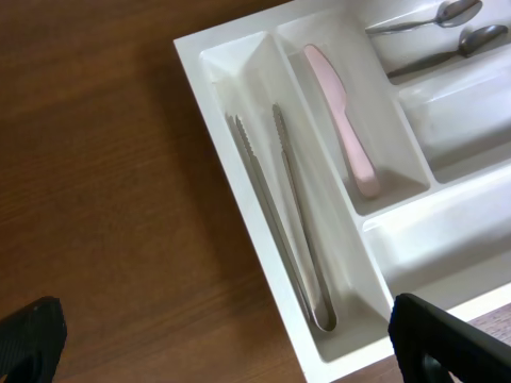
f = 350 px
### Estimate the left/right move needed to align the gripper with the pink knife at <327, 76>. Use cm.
10.5 to the right

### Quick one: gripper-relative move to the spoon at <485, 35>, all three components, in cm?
28.1 to the right; 6.1 up; 34.3 forward

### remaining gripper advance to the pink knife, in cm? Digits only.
31.7

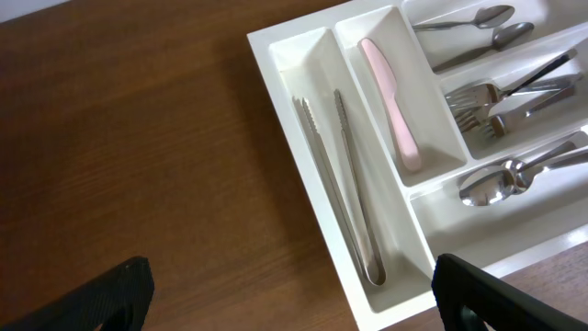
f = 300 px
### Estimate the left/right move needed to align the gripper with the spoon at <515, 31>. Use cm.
28.2 to the right

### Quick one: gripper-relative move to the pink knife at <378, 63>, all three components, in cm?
10.5 to the right; 2.3 up; 32.0 forward

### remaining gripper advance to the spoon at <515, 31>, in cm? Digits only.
34.4

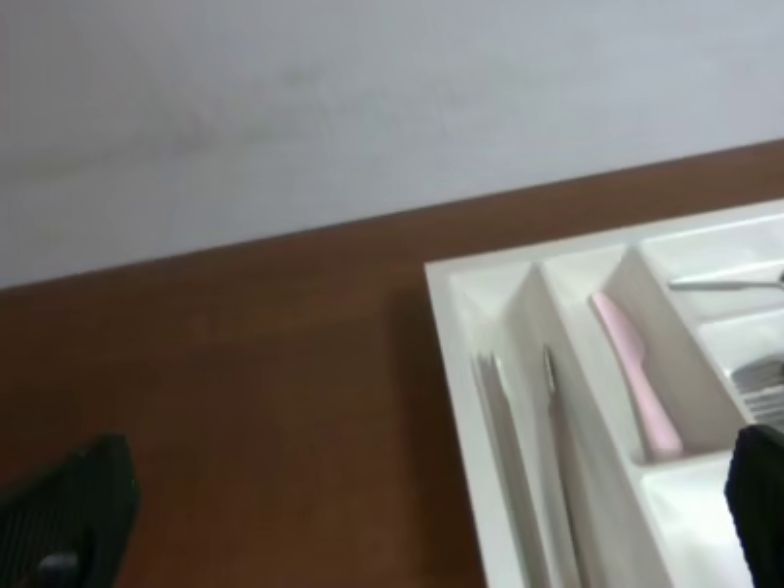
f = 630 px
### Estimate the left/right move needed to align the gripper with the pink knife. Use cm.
15.3 to the right

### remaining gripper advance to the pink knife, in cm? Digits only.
24.7

